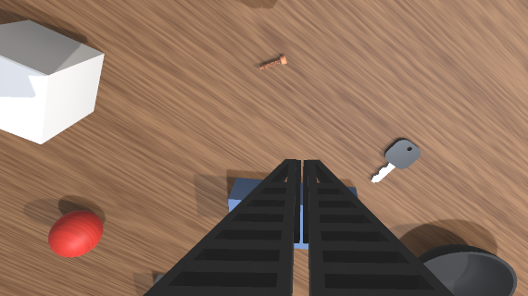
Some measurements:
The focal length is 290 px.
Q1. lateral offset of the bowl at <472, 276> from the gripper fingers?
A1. Best guess: 17.0 cm to the right.

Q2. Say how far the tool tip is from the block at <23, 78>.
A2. The block at <23, 78> is 17.1 cm away.

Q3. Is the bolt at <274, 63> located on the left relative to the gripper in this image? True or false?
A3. True.

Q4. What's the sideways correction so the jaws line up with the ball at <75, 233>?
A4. For the ball at <75, 233>: 19.3 cm to the left.

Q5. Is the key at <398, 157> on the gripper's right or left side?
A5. Looks like right.

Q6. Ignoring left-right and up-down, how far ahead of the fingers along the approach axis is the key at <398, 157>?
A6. Around 10.9 cm to go.

